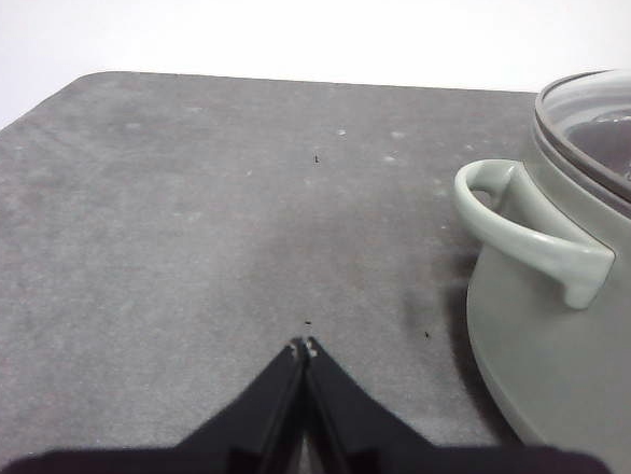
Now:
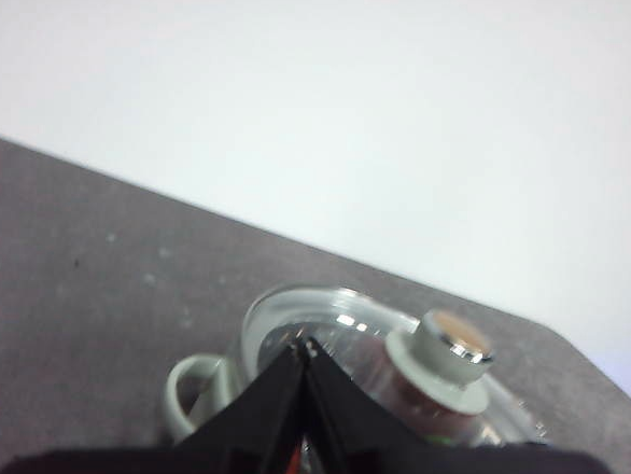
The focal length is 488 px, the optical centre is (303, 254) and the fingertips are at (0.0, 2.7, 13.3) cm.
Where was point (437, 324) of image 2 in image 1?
out of view
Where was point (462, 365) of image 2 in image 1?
out of view
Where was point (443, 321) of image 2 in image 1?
out of view
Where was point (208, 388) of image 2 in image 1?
[506, 200]
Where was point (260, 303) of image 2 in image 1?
[548, 95]
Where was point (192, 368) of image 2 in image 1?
[479, 176]
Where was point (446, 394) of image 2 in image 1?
out of view
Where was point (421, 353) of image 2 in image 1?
out of view
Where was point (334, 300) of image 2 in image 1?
out of view
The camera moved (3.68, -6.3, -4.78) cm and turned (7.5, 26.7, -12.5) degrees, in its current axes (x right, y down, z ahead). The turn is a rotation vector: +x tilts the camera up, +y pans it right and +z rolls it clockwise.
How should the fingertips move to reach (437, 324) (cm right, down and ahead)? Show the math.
Match in image 1: out of view, so can't triangulate
Estimated depth ~ 28.6 cm
Right of the camera = (x - centre x) * depth / focal length = (437 - 303) * 28.6 / 488 = 7.9 cm
Down from the camera = (y - centre y) * depth / focal length = (324 - 254) * 28.6 / 488 = 4.1 cm
From the fingertips = (right, down, depth) - fingertips = (7.9, 4.1, 28.6) - (0.0, 2.7, 13.3) = (7.9, 1.4, 15.3) cm
If I closed now, would that point be between the fingertips? no
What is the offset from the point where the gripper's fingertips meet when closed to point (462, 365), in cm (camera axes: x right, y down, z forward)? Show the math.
Match in image 1: out of view, so can't triangulate
Estimated depth ~ 27.1 cm
Right of the camera = (x - centre x) * depth / focal length = (462 - 303) * 27.1 / 488 = 8.8 cm
Down from the camera = (y - centre y) * depth / focal length = (365 - 254) * 27.1 / 488 = 6.2 cm
From the fingertips = (right, down, depth) - fingertips = (8.8, 6.2, 27.1) - (0.0, 2.7, 13.3) = (8.8, 3.5, 13.8) cm
If I closed now, would that point be between the fingertips? no
